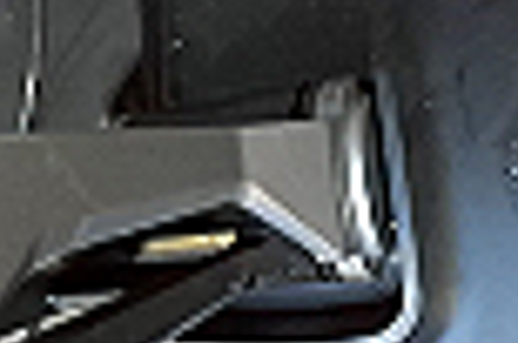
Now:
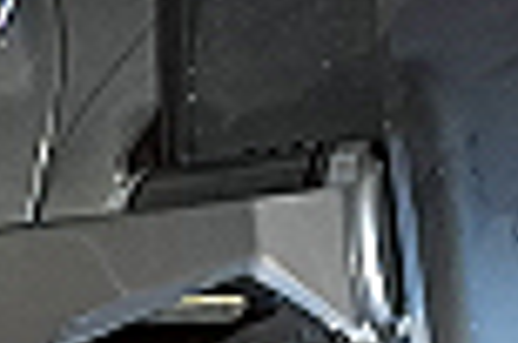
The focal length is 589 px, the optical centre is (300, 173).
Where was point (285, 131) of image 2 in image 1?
[272, 71]
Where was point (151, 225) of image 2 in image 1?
[131, 140]
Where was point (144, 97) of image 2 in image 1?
[129, 43]
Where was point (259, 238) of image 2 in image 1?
[244, 164]
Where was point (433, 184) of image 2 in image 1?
[420, 118]
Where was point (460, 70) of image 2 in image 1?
[447, 3]
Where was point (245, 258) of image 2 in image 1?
[230, 183]
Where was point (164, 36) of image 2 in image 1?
out of view
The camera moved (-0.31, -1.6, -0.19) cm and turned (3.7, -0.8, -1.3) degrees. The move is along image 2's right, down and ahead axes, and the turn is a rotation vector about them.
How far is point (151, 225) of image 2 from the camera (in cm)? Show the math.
Match in image 1: (131, 140)
Lens distortion: small
Without the rotation = (131, 140) rotated by (-3.7, 0.8, 1.3) degrees = (141, 174)
Disparity in y = 174 - 225 = -51 px
Pixels from centre = 174 - 173 = 1 px
Depth = (focal length · move down - pixels from centre · move ahead) / disparity = (589 · (-1.6) - 1 · (-0.19)) / (-51) = (-942.4 - (-0.19)) / (-51) = -942.21 / (-51) = 18.5 cm
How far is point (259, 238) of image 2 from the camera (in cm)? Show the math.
Match in image 1: (244, 164)
Lens distortion: small
Without the rotation = (244, 164) rotated by (-3.7, 0.8, 1.3) degrees = (252, 201)
Disparity in y = 201 - 238 = -37 px
Pixels from centre = 201 - 173 = 28 px
Depth = (focal length · move down - pixels from centre · move ahead) / disparity = (589 · (-1.6) - 28 · (-0.19)) / (-37) = (-942.4 - (-5.32)) / (-37) = -937.08 / (-37) = 25.3 cm
